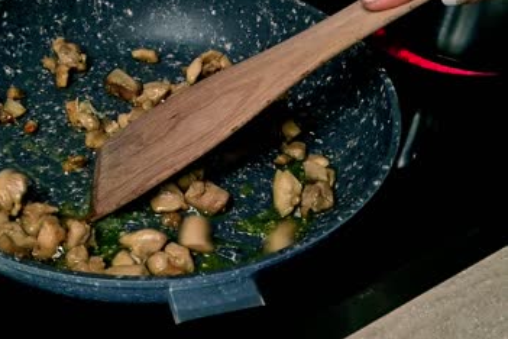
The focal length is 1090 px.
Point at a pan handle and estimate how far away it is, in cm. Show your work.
Pixel: (213, 299)
Opposite edges: (170, 304), (258, 291)
Span in pixels = √((258 − 170)² + (304 − 291)²) = 89 px
Real span ≈ 4.2 cm
Depth = focal length × real span ÷ span in pixels = 1090 × 4.2 ÷ 89 = 51.4 cm
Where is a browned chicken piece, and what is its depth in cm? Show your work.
Pixel: (144, 242)
Opposite edges: (120, 244), (165, 241)
Span in pixels = √((165 − 120)² + (244 − 241)²) = 45 px
Real span ≈ 2.4 cm
Depth = focal length × real span ÷ span in pixels = 1090 × 2.4 ÷ 45 = 58.1 cm
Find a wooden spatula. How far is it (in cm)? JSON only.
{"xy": [223, 105], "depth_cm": 60.7}
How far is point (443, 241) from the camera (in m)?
0.581
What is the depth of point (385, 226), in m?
0.603
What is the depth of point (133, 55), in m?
0.723
